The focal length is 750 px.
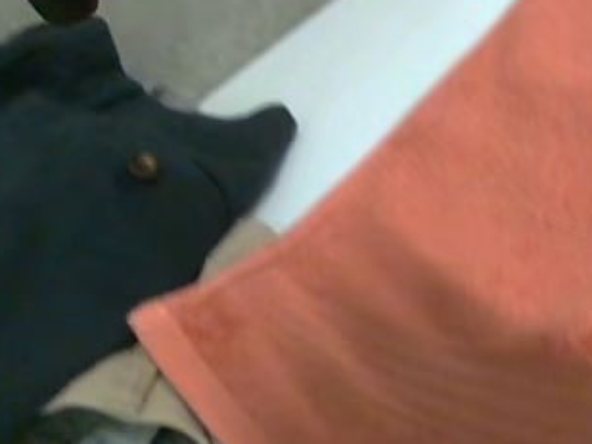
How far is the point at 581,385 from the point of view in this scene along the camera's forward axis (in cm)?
21.8

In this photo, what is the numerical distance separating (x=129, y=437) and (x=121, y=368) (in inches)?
1.62

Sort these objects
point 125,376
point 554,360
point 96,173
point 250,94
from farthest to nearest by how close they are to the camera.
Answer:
point 250,94
point 96,173
point 125,376
point 554,360

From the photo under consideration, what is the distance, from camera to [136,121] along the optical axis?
405 mm

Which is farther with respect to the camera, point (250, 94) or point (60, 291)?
point (250, 94)

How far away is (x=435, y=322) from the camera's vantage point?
0.266 m

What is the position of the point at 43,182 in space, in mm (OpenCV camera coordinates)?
(-110, -17, 335)

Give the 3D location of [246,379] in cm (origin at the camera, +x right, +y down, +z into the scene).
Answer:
(-1.8, 5.9, 28.8)

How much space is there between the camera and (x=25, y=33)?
1.376 feet

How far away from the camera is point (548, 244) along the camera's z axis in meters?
0.263

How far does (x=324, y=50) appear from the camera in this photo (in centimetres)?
54.0

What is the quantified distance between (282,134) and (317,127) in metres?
0.033

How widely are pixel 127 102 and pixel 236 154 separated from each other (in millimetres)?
81

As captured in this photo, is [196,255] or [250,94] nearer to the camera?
[196,255]

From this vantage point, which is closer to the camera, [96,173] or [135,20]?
[96,173]

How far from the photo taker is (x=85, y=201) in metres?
0.331

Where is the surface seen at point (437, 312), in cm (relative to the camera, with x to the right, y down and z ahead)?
(5.1, 3.3, 26.9)

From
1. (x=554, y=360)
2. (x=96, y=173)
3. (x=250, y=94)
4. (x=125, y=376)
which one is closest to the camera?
(x=554, y=360)

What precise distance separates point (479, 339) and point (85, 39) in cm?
29.7

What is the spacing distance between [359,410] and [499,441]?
0.174ft

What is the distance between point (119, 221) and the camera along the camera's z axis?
1.090 ft

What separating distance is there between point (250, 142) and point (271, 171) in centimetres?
2.0

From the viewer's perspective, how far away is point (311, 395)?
273 millimetres
